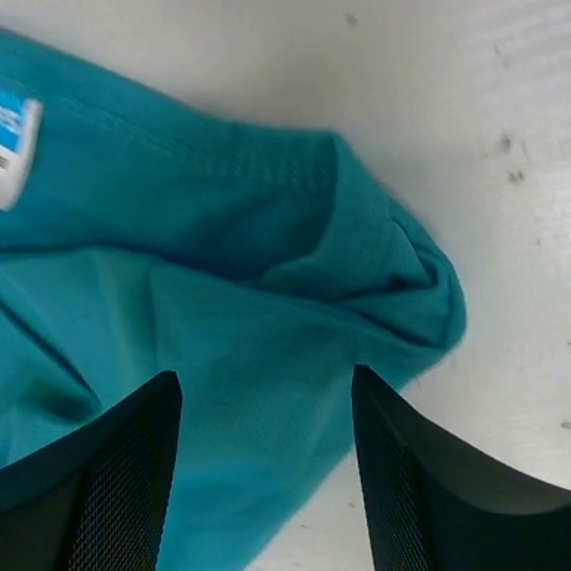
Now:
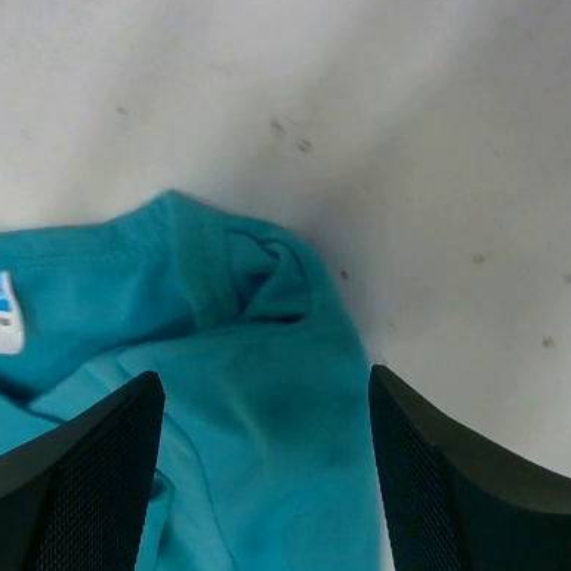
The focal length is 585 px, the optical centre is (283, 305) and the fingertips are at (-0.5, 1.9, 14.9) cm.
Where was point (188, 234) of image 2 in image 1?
[355, 202]
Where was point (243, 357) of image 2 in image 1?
[298, 332]
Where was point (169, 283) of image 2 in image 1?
[253, 222]
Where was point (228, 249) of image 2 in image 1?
[391, 241]
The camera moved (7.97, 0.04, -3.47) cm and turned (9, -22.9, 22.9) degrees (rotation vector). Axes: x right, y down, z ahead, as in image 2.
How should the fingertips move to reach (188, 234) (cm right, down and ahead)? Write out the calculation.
In image 1: (355, 202)
Lens distortion: small
Without the rotation = (355, 202) rotated by (-9, 22.9, -22.9) degrees = (573, 215)
Parallax in x = 573 - 188 = 385 px
Pixels from centre = 573 - 283 = 290 px
Depth = (focal length * move right - pixels from centre * move ahead) / parallax = (585 * 7.97 - 290 * (-3.47)) / 385 = (4662.45 - (-1006.3)) / 385 = 5668.75 / 385 = 14.7 cm
Right of the camera = (x - centre x) * depth / focal length = (188 - 283) * 14.7 / 585 = -2.4 cm
Down from the camera = (y - centre y) * depth / focal length = (234 - 305) * 14.7 / 585 = -1.8 cm
From the fingertips = (right, down, depth) - fingertips = (-2.4, -1.8, 14.7) - (-0.5, 1.9, 14.9) = (-1.9, -3.7, -0.2) cm
Between the fingers? no
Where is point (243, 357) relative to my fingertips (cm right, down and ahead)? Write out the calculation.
In image 1: (298, 332)
Lens distortion: small
Without the rotation = (298, 332) rotated by (-9, 22.9, -22.9) degrees = (575, 372)
Parallax in x = 575 - 243 = 332 px
Pixels from centre = 575 - 283 = 292 px
Depth = (focal length * move right - pixels from centre * move ahead) / parallax = (585 * 7.97 - 292 * (-3.47)) / 332 = (4662.45 - (-1013.24)) / 332 = 5675.69 / 332 = 17.1 cm
Right of the camera = (x - centre x) * depth / focal length = (243 - 283) * 17.1 / 585 = -1.2 cm
Down from the camera = (y - centre y) * depth / focal length = (357 - 305) * 17.1 / 585 = 1.5 cm
From the fingertips = (right, down, depth) - fingertips = (-1.2, 1.5, 17.1) - (-0.5, 1.9, 14.9) = (-0.7, -0.4, 2.2) cm
Between the fingers? no
